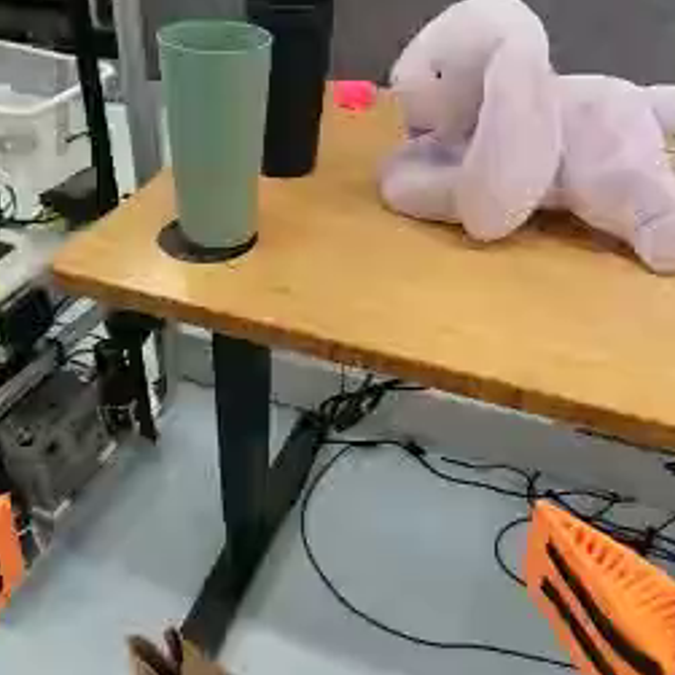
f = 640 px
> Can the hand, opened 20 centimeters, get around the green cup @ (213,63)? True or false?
True
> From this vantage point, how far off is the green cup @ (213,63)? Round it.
Roughly 45 centimeters
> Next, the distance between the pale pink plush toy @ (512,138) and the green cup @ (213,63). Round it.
Roughly 24 centimeters
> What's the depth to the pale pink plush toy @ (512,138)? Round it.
Roughly 51 centimeters
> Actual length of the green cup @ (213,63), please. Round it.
Roughly 18 centimeters
